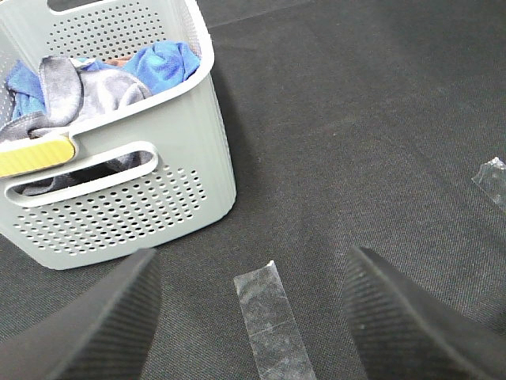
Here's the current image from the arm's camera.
[INFO] the small bright blue cloth at (162,64) lateral side vs the fingertips: Left.
[INFO] the grey perforated plastic basket at (143,214) lateral side vs the fingertips: Left.
[INFO] the greyish-lavender terry towel at (96,90) lateral side vs the fingertips: Left.
[INFO] axial distance tip to the grey perforated plastic basket at (143,214): 24.1cm.
[INFO] jaw tips to the greyish-lavender terry towel at (96,90) forward along the gripper's pointing direction: 39.5cm.
